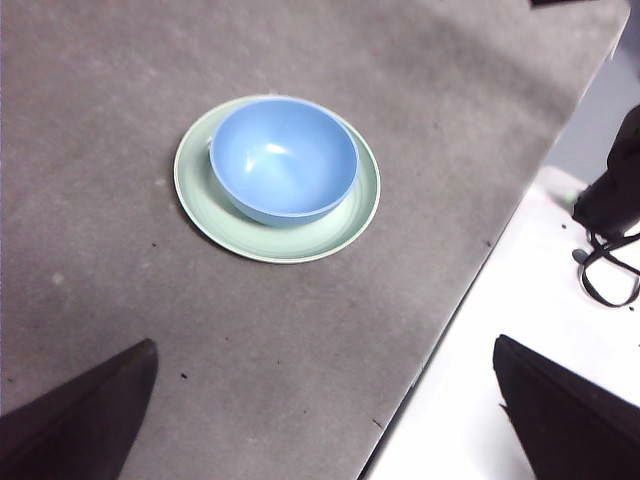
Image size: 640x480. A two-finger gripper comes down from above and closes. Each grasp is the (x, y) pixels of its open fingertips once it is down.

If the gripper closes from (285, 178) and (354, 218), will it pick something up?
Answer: Yes

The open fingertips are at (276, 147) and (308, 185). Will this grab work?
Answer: No

